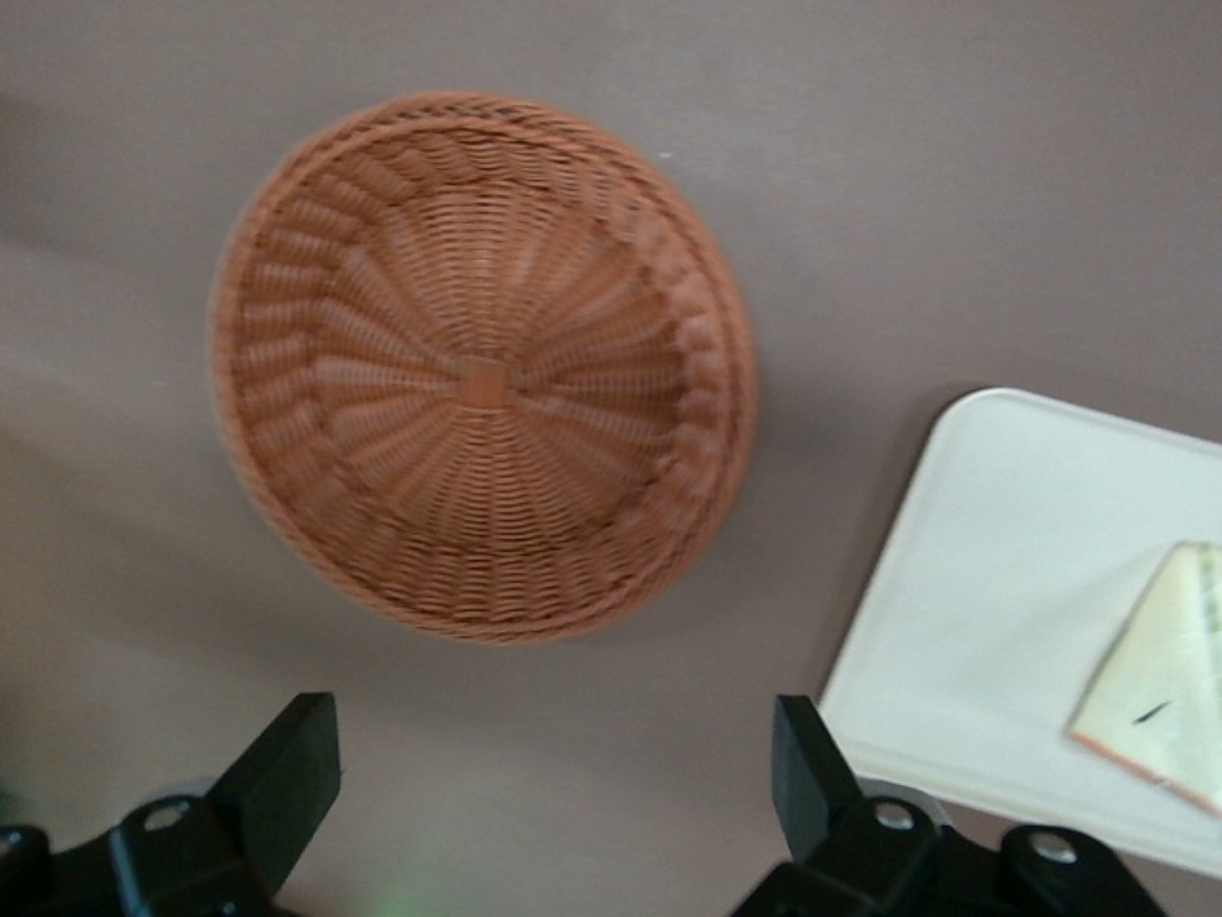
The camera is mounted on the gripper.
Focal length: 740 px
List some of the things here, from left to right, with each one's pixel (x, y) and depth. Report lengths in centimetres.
1. brown wicker basket: [478, 362], 42.7 cm
2. white plastic tray: [1028, 530], 43.2 cm

